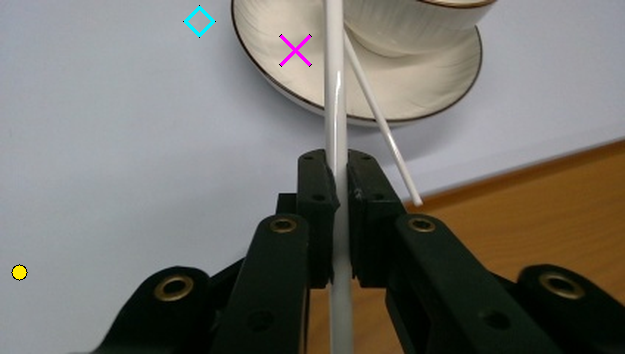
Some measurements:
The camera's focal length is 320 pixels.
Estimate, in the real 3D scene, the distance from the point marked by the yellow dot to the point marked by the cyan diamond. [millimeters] 198 millimeters.
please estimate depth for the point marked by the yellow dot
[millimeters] 156 millimeters.
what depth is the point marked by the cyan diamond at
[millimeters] 246 millimeters.
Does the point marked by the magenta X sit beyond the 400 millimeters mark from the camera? No.
